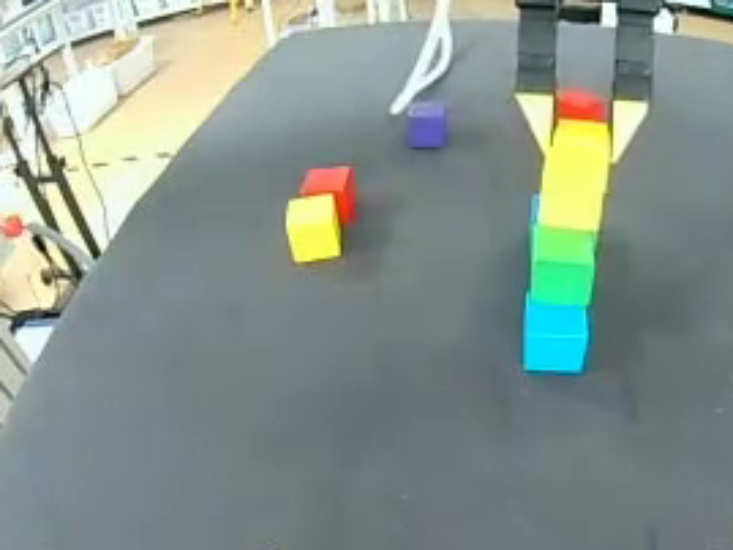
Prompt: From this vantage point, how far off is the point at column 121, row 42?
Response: 324.7 centimeters

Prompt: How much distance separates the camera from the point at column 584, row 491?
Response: 22.9 centimeters

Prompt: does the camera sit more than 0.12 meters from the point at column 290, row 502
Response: yes

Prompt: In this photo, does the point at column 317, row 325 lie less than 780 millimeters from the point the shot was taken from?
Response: yes

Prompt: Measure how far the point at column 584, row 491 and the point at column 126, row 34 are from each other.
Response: 457.4 centimeters

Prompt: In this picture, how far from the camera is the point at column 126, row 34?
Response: 385.6 centimeters

